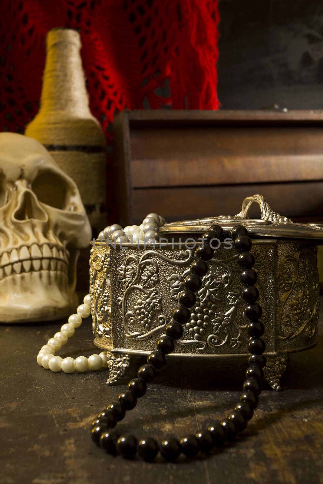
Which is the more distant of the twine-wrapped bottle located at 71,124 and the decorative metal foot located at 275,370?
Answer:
Depth comparison of the twine-wrapped bottle located at 71,124 and the decorative metal foot located at 275,370: the farther is the twine-wrapped bottle.
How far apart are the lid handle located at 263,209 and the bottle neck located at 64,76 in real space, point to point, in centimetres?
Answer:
The straight-line distance between the lid handle located at 263,209 and the bottle neck located at 64,76 is 38.9cm.
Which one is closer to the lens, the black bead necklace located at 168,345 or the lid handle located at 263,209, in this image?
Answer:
Comparing the black bead necklace located at 168,345 with the lid handle located at 263,209, the nearer to the camera is the black bead necklace.
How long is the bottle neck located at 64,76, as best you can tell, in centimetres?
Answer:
At full length, the bottle neck located at 64,76 measures close to 9.4cm.
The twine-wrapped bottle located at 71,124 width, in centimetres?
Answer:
The breadth of the twine-wrapped bottle located at 71,124 is about 7.4cm.
